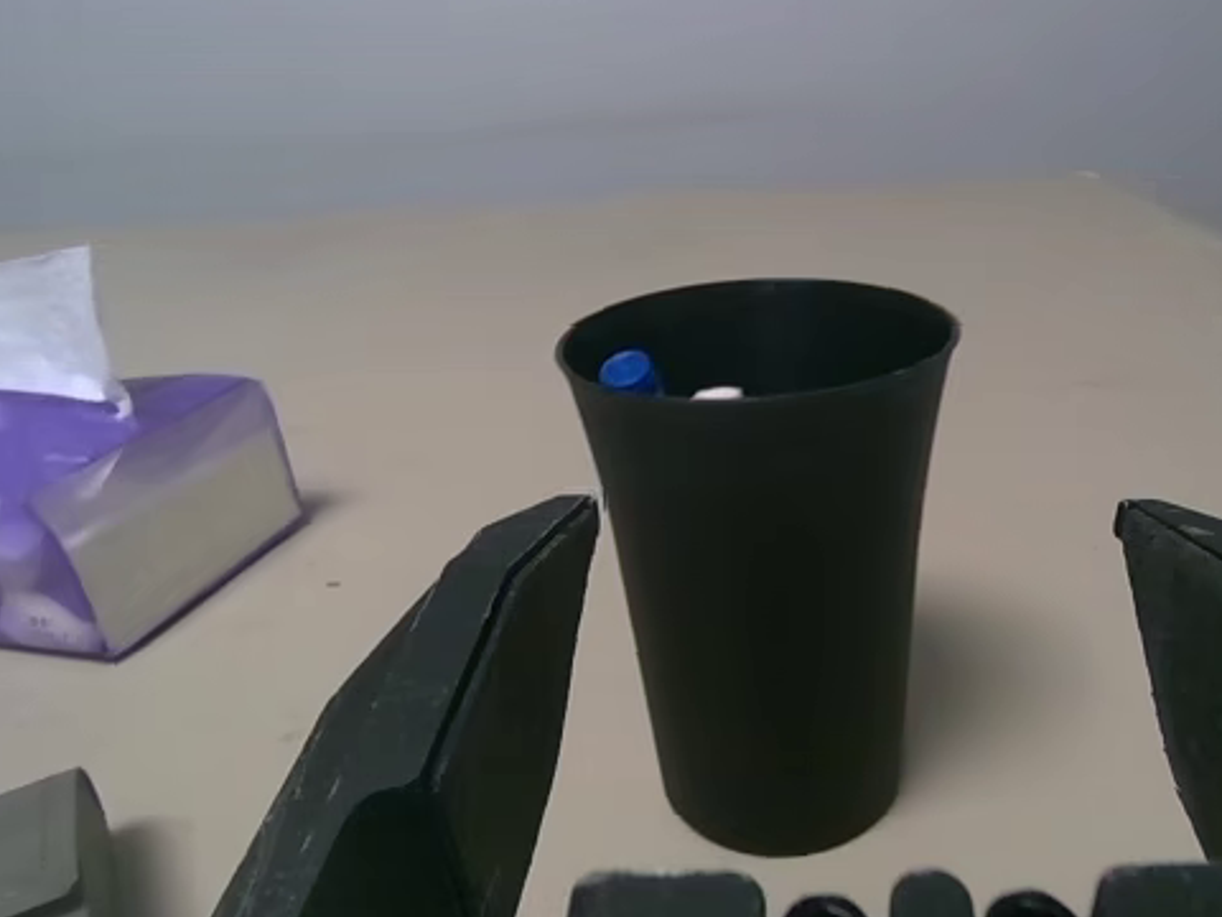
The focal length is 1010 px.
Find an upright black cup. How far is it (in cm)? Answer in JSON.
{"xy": [767, 564], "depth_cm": 19.3}
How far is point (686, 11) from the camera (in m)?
1.266
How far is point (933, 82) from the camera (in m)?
1.324
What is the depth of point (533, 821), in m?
0.102
